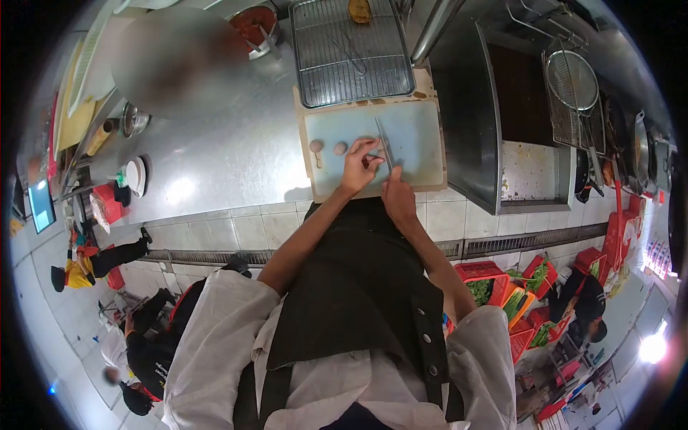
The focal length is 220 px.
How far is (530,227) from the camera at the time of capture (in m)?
1.357

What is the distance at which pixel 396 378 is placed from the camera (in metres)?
0.181

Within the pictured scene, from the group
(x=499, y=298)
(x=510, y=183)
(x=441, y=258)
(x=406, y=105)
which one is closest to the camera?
(x=441, y=258)

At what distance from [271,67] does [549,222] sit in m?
2.184

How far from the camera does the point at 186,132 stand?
589 millimetres

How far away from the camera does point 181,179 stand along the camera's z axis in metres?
0.657

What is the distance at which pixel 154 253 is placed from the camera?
1.981 m

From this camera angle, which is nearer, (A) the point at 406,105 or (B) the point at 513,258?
(A) the point at 406,105

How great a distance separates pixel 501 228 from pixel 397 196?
1421 millimetres

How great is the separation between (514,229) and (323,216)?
166.1 centimetres

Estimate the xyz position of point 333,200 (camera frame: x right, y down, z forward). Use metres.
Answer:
(-0.035, -0.052, 0.496)

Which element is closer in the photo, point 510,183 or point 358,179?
point 358,179

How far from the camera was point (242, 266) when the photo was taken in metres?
1.599

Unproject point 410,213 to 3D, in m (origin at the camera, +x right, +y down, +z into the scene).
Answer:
(0.140, -0.022, 0.492)

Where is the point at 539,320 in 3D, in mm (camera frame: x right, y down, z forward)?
(1931, 980, 1431)

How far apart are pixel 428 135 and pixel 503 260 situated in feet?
5.146

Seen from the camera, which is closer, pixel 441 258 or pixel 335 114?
pixel 441 258

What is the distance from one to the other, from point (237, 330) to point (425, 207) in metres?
1.434

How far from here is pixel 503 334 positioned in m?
0.275

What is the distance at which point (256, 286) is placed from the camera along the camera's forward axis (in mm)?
331

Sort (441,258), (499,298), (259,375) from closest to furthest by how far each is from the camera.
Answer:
(259,375) → (441,258) → (499,298)

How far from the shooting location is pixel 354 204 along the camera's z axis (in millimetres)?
617

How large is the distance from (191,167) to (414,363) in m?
0.858
